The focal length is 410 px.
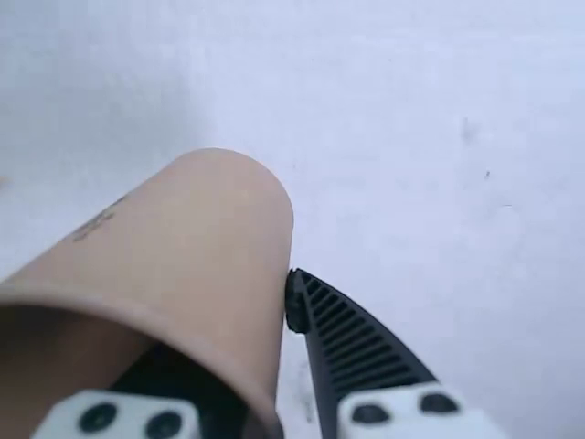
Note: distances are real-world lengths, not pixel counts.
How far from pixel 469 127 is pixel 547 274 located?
0.120 meters

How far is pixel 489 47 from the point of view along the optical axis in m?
0.237

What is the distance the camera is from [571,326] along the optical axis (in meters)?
0.297

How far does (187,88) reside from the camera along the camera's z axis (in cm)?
21.9

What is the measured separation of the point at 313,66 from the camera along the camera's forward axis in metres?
0.225

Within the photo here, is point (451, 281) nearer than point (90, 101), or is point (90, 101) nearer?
point (90, 101)

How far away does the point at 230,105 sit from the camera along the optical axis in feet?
0.736

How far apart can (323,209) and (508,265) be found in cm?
13.4

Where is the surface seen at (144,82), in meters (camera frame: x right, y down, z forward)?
(-0.081, -0.071, 0.215)

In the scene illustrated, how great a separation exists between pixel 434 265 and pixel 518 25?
149mm

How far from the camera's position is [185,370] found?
0.087 metres

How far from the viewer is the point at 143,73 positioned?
0.700 ft

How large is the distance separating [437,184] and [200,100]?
0.484 feet

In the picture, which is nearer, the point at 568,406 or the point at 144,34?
the point at 144,34

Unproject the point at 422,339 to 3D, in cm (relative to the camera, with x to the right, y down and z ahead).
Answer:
(8.2, 8.1, 28.1)

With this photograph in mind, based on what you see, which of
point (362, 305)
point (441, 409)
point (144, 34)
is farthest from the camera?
point (362, 305)

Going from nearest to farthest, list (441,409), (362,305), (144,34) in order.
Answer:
(441,409)
(144,34)
(362,305)

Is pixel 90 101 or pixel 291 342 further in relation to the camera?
pixel 291 342

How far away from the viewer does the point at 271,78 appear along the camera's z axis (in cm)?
22.4

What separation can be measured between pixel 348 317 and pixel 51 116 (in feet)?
0.629

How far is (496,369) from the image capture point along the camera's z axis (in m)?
0.296

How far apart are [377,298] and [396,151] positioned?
95mm

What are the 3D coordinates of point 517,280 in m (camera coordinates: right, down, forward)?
(0.146, 0.041, 0.280)
